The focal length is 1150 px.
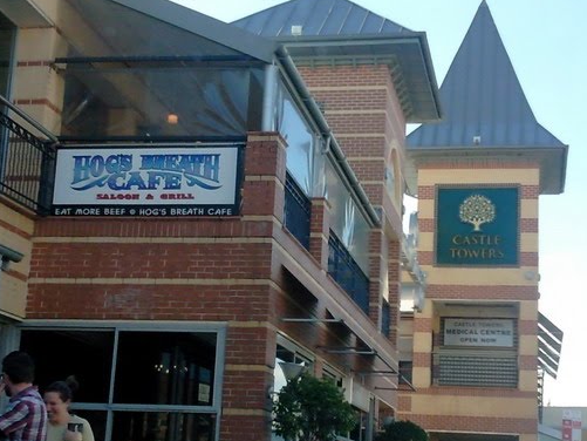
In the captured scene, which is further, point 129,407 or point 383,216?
point 383,216

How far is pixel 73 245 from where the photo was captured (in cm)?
1302

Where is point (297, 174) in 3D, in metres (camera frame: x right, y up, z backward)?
(0.05, 0.61, -15.25)

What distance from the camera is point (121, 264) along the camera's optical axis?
12957 mm

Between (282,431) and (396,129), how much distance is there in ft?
39.6

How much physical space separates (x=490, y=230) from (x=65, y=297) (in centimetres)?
2408

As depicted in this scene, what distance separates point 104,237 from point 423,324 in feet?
76.9

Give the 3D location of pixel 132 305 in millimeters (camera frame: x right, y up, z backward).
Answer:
(-1791, -948, -12874)

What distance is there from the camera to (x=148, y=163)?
13.1m

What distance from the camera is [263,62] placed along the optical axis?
44.6ft

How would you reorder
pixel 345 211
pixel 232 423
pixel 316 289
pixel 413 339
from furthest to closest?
1. pixel 413 339
2. pixel 345 211
3. pixel 316 289
4. pixel 232 423

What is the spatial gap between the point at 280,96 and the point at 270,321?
307 cm

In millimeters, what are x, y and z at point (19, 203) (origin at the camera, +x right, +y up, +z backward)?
(-3005, 186, -12691)

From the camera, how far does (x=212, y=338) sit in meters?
12.8

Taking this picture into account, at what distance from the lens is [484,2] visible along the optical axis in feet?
133

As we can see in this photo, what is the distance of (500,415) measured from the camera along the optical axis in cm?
3401

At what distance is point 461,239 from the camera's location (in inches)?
1394

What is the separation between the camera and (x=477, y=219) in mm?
35529

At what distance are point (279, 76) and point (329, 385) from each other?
3.77 metres

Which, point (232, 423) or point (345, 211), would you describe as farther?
point (345, 211)

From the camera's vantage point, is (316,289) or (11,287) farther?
(316,289)

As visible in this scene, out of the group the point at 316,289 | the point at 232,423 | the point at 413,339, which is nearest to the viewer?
the point at 232,423

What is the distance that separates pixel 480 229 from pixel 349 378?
54.2 ft
